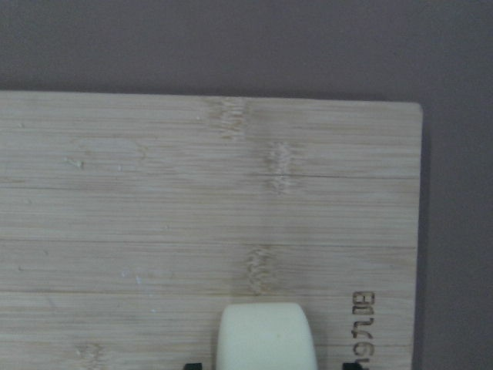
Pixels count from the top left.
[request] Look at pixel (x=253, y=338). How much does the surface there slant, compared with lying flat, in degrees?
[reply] 34 deg.
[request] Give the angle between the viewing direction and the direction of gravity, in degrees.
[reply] 2 deg.
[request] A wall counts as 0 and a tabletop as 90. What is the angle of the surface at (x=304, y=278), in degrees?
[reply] 88 deg.
